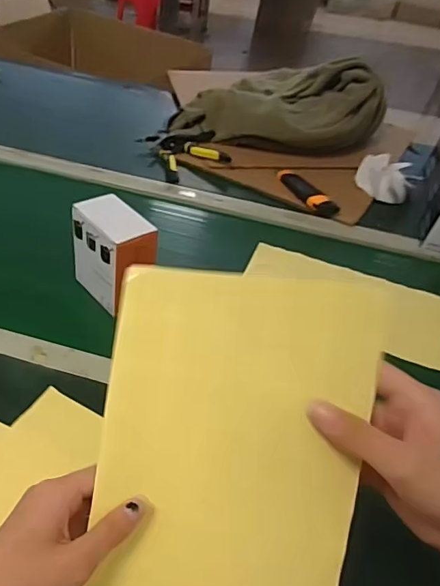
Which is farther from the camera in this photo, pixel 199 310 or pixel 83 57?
pixel 83 57

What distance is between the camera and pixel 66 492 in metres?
0.255

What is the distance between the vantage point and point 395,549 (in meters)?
0.368

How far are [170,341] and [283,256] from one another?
51.1 centimetres

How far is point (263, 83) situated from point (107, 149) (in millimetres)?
363

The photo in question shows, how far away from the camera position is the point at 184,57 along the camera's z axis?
187.1cm

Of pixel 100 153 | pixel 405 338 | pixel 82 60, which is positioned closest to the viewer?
pixel 405 338

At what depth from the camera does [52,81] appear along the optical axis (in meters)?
1.271

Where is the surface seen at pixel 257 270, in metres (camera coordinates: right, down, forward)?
(0.050, -0.022, 0.794)

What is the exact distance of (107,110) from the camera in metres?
1.283

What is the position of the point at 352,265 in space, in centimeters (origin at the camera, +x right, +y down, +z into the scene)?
(21.8, -3.1, 91.6)

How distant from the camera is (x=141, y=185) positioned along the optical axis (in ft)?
2.932

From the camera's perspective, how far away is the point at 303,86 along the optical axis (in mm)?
1126

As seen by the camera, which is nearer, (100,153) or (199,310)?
(199,310)

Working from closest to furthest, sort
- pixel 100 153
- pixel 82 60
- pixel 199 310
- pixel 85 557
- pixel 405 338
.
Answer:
1. pixel 85 557
2. pixel 199 310
3. pixel 405 338
4. pixel 100 153
5. pixel 82 60

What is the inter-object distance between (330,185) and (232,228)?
0.204 m

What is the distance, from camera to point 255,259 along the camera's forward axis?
2.639 feet

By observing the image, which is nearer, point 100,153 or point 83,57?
point 100,153

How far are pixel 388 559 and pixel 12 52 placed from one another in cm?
197.1

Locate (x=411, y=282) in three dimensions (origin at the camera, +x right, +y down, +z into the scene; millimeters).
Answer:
(318, 1, 916)

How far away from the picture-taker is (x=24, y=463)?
0.437m

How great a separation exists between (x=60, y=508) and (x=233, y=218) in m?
0.727

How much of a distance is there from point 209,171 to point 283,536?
2.511 ft
